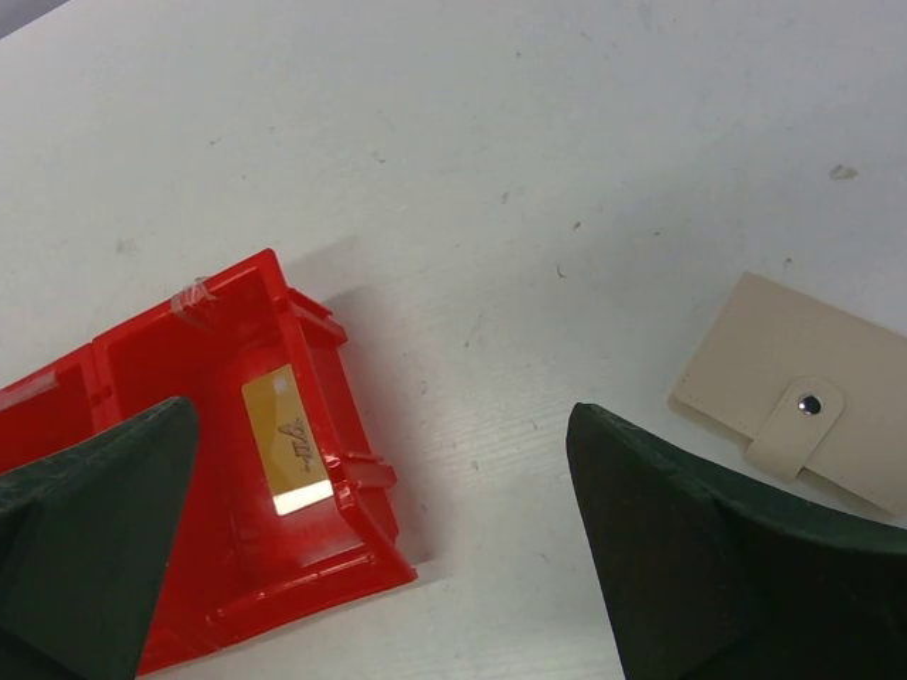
The beige card holder at [849, 403] stays where it is. Does the red tray at [285, 548] need to move up or down in the image to get there?

up

Would a person carrying the red tray at [285, 548] over to the beige card holder at [849, 403] have to move it toward the right or the left side of the photo?

right

Would a 100mm advance of the gripper push its fingertips past the spot where they're even with the red tray at [285, 548]?

Yep.

gripper goes 40mm forward, fingertips short of the beige card holder at [849, 403]?

Yep.

